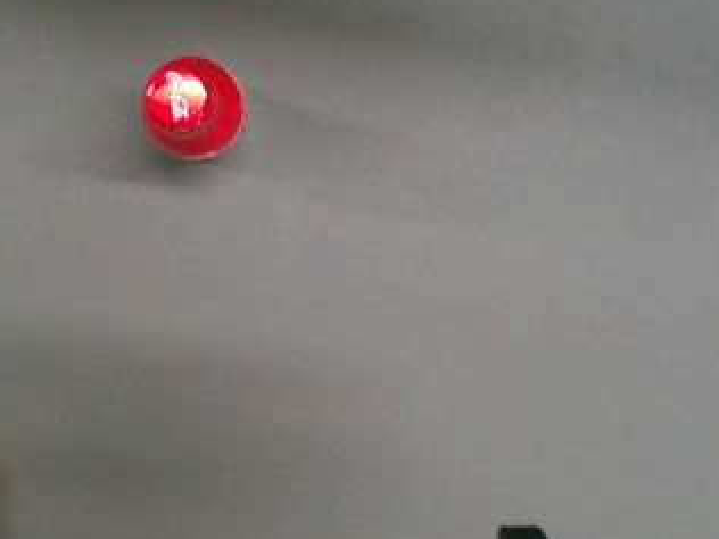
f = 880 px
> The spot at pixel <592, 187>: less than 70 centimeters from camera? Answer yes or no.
Yes.
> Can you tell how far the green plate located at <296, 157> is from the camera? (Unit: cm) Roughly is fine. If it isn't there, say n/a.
n/a
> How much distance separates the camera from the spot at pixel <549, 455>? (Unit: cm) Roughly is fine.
59
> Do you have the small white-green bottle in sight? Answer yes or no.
No.
